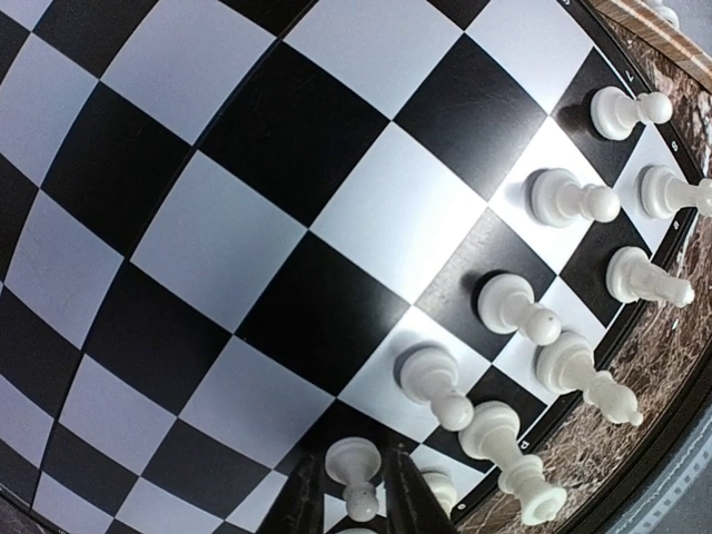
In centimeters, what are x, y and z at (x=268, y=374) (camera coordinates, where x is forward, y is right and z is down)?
(9.3, -2.0, 2.7)

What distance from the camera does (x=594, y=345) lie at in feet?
0.345

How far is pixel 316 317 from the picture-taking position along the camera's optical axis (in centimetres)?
9.1

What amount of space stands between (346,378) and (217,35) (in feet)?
0.296

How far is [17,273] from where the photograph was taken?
79 millimetres

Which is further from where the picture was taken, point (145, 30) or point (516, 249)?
point (516, 249)

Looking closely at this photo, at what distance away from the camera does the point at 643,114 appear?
2.83 inches

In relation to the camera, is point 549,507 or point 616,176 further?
point 616,176

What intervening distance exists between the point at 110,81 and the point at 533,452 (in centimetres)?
16.8

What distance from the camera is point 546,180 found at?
0.088 meters

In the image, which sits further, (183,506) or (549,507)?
(183,506)

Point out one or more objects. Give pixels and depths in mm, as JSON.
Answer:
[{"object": "upright white pawn", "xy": [358, 481], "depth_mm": 88}]

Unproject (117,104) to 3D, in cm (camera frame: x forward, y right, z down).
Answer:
(7.4, -5.4, -3.9)

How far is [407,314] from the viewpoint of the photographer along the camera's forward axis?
0.094 metres

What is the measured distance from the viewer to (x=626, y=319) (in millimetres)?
105

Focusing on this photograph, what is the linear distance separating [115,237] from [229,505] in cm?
8.8

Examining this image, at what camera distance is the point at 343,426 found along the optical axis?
0.099 metres

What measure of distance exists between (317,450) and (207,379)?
3.7 cm
